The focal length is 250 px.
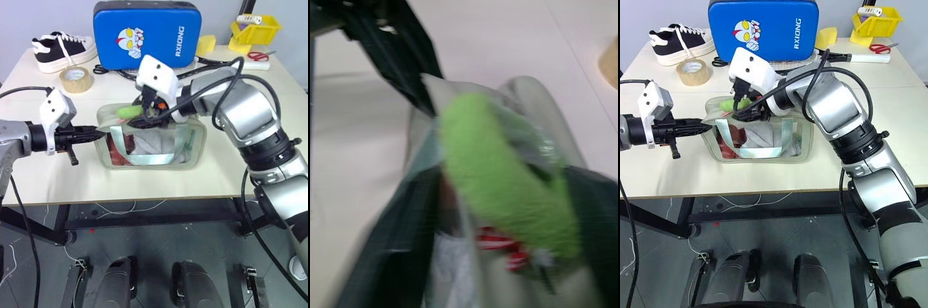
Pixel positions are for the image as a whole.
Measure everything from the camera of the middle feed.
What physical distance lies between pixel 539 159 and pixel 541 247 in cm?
3.5

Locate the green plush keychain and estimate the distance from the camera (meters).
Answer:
(501, 180), 0.080 meters

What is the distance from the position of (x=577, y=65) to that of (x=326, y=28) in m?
0.388

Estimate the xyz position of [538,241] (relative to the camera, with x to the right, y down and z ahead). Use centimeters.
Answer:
(2.5, 2.9, 8.1)

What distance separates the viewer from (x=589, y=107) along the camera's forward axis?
366 mm

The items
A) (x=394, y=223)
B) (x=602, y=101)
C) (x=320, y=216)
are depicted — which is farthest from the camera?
(x=602, y=101)

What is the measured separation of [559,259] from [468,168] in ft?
0.158

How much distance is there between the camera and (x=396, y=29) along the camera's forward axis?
142mm

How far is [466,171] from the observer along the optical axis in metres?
0.081

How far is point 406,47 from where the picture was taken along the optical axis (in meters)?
0.140

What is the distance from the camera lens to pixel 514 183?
80 millimetres

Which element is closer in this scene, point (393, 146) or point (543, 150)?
point (543, 150)

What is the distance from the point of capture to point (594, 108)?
1.207 feet

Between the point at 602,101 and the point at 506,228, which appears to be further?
the point at 602,101

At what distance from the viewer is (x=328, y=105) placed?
0.281 metres

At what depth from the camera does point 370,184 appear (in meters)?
0.245

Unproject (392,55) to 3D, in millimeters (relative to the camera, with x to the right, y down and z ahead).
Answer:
(-37, -51, 134)

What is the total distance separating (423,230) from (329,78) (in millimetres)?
288
